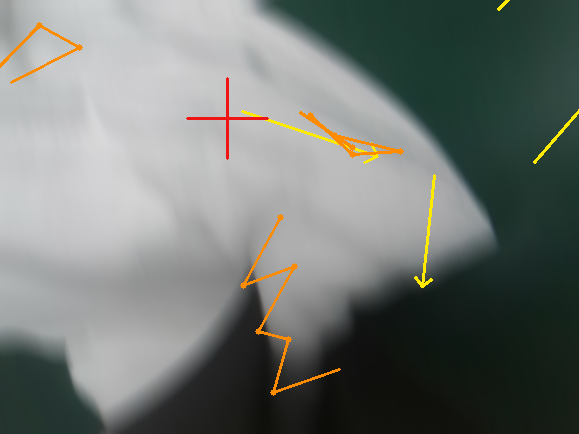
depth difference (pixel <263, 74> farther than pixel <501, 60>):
2.9 cm
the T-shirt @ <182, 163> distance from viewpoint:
12.9 cm
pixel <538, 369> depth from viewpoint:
9.3 cm
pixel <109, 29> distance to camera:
14.5 cm
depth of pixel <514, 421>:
9.5 cm
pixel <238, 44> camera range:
12.7 cm
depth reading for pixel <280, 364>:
9.8 cm
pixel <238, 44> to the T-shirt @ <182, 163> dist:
3.7 cm
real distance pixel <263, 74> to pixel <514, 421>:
10.1 cm
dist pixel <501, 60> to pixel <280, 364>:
7.9 cm
